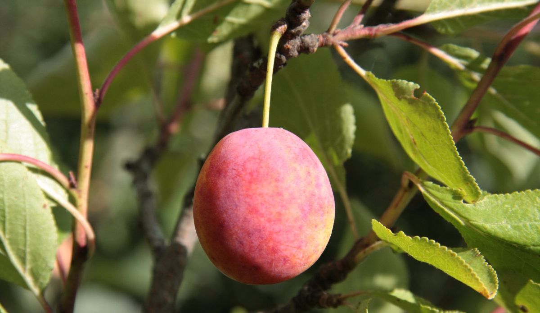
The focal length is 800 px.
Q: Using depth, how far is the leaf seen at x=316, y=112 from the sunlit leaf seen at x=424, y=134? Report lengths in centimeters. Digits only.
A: 4.8
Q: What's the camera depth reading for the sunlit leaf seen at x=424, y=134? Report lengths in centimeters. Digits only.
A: 20.4
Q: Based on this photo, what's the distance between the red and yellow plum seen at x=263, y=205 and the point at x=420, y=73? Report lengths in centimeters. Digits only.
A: 14.5
